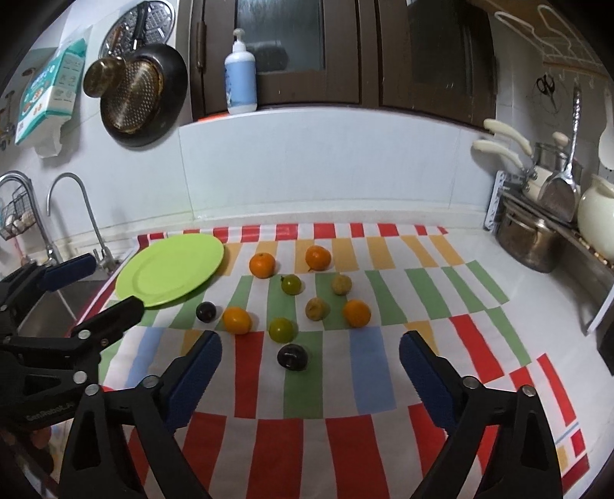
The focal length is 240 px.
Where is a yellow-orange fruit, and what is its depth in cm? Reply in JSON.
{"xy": [237, 321], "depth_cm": 25.7}
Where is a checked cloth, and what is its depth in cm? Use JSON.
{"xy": [368, 369], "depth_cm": 22.6}
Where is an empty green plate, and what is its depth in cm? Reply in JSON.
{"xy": [169, 271], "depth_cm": 37.0}
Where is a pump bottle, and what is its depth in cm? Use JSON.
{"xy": [241, 77], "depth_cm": 31.9}
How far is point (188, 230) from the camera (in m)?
0.46
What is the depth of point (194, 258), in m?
0.40
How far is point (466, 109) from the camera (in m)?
0.40
